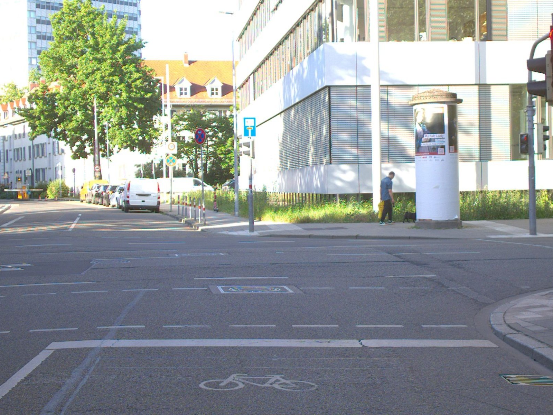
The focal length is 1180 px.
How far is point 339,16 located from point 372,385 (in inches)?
1533

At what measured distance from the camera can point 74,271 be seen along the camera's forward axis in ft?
66.9

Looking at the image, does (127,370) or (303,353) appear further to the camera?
(303,353)

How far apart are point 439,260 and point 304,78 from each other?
35.6 m

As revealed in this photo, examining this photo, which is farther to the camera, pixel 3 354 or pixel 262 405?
pixel 3 354

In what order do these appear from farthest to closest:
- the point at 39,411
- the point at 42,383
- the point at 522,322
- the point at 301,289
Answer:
the point at 301,289, the point at 522,322, the point at 42,383, the point at 39,411

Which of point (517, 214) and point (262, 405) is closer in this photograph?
point (262, 405)

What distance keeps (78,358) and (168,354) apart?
2.62 feet

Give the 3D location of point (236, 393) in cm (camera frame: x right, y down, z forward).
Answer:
(-30, 137, 879)

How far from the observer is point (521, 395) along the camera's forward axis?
8.85 metres

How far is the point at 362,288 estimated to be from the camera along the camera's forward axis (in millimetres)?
16917

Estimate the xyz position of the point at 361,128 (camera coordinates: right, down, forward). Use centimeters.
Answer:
(339, -313, 4708)

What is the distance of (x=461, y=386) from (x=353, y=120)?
38.1 m

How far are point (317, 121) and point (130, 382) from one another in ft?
147

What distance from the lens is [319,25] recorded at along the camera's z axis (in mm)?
53271

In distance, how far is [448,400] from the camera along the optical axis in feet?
28.2

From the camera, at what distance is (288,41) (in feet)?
209

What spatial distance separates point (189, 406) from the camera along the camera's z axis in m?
8.26

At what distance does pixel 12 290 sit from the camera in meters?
17.6

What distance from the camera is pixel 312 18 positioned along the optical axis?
5496 cm

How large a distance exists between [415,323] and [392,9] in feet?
116

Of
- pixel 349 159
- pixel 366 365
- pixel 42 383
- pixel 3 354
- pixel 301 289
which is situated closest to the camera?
pixel 42 383

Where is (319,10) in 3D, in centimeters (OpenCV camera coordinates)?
(188, -861, 5199)
